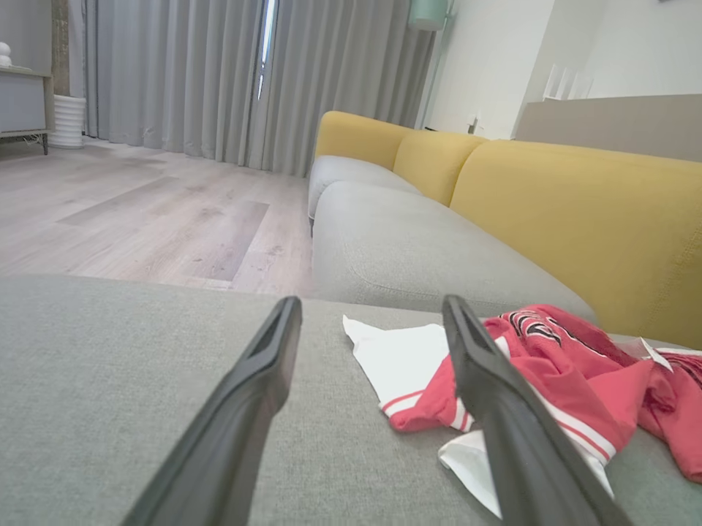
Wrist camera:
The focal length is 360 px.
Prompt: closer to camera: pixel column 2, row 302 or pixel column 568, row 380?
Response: Looking at pixel column 2, row 302 and pixel column 568, row 380, what sits nearer the lens is pixel column 568, row 380.

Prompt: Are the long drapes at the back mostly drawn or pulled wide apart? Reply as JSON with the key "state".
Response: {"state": "mostly drawn"}

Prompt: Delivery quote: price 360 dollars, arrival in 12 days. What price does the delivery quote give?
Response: 360 dollars

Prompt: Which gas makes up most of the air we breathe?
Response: Nitrogen

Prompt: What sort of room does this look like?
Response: It looks like a living room with a pale wood-look floor.

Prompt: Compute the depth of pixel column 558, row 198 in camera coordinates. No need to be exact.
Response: The range from the camera to pixel column 558, row 198 is 98cm.

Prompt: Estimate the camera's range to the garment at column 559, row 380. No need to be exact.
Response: The garment at column 559, row 380 appears at a camera distance of 23cm.

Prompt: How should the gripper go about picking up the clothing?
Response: Pinch a raised fold of the fabric gently and lift it slowly so it doesn't snag.

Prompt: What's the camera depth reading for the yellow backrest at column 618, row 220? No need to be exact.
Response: From where the picture was taken, the yellow backrest at column 618, row 220 is about 78cm away.

